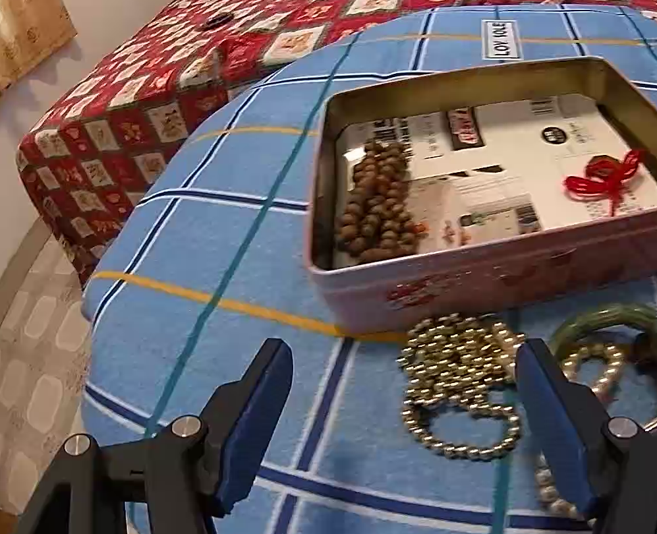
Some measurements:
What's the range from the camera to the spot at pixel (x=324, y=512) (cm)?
Around 13.3 cm.
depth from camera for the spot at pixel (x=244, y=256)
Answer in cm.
Around 23.4 cm.
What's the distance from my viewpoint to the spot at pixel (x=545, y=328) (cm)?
Around 16.0 cm.
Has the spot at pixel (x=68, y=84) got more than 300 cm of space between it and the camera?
No.
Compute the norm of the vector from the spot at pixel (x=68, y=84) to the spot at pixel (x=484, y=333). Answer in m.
Around 2.264 m.
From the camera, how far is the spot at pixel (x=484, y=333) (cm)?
Around 16.2 cm.
